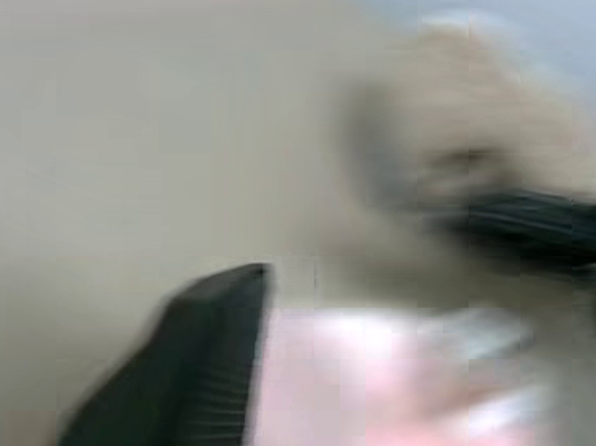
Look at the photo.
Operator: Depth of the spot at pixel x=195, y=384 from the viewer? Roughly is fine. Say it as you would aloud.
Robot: three inches
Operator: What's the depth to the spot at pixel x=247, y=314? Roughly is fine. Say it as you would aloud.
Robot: four inches
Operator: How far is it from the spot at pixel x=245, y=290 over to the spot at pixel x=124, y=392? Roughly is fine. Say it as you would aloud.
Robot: one inch
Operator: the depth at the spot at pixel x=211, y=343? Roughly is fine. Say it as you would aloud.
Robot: three inches
